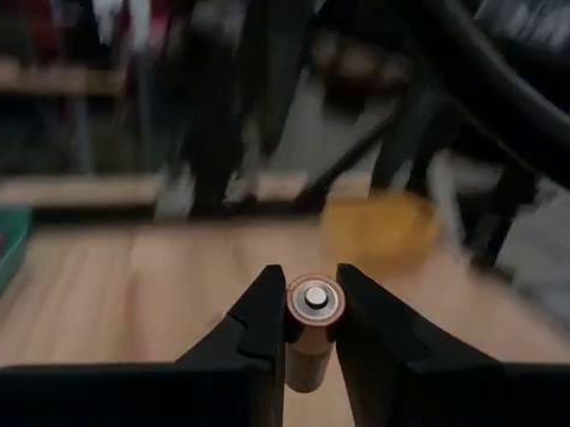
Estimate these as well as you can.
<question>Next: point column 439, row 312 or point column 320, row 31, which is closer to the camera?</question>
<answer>point column 320, row 31</answer>
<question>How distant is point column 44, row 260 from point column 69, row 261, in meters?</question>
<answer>0.03</answer>
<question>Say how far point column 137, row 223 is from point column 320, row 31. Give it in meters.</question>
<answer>0.49</answer>
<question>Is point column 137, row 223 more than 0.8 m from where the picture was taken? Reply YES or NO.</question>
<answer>NO</answer>
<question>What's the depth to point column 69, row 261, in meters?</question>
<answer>0.49</answer>
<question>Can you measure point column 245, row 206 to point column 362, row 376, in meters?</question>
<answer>0.58</answer>
